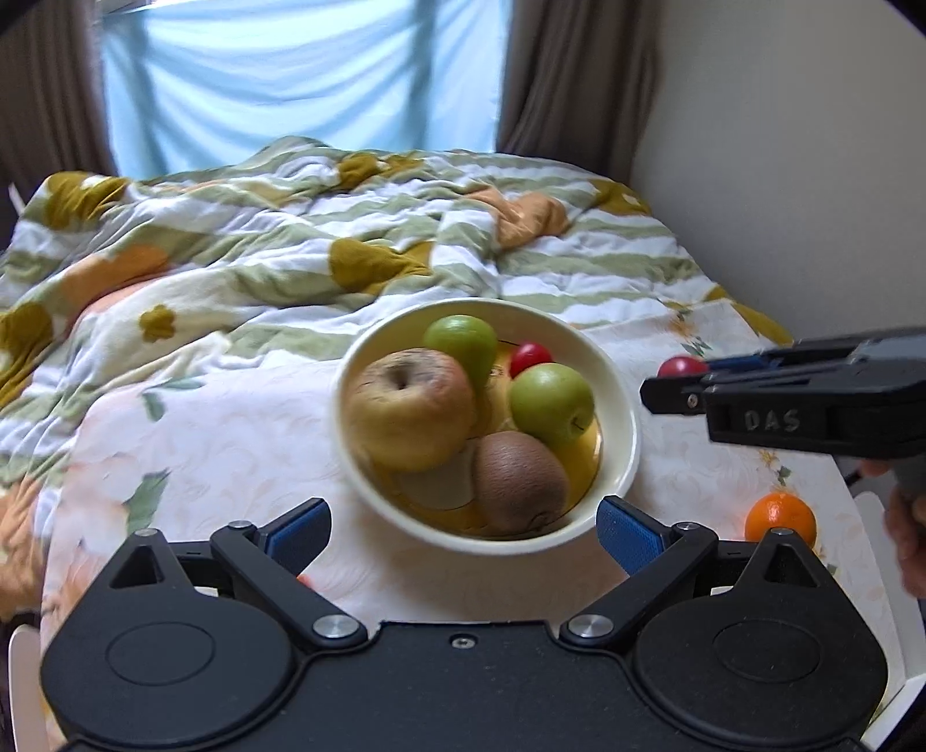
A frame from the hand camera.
Which is the smaller physical object here, the bowl at pixel <515, 322> or the large reddish-yellow apple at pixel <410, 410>?
the large reddish-yellow apple

Vertical direction only, in the image: which way is the bowl at pixel <515, 322> from the brown kiwi, up or down?
up

Is the brown kiwi wider than 12 cm in width?
no

Is the brown kiwi closer to the camera than the bowl at pixel <515, 322>? Answer closer if so, farther if not.
closer

